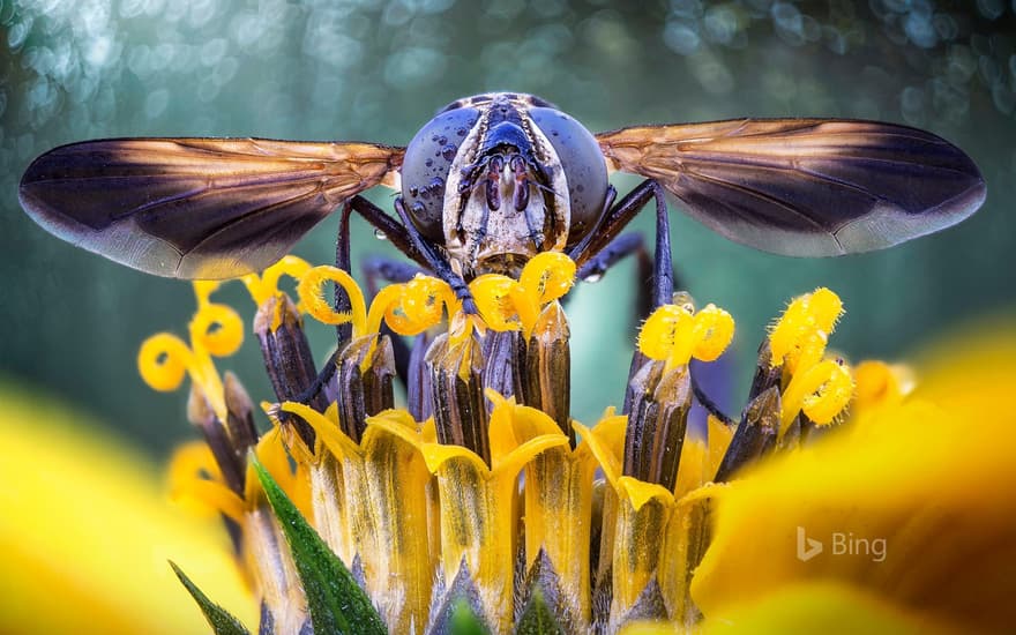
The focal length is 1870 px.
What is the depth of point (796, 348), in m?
0.035
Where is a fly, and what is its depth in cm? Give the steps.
Location: (505, 189)
Opposite edges: (20, 196), (983, 182)
Apparent size = √((983 - 20)² + (196 - 182)²) = 963 px
True size ≈ 1.9 cm
Depth = focal length × true size / apparent size = 1870 × 1.9 / 963 = 3.7 cm
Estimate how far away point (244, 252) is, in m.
0.037
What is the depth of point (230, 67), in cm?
4.6
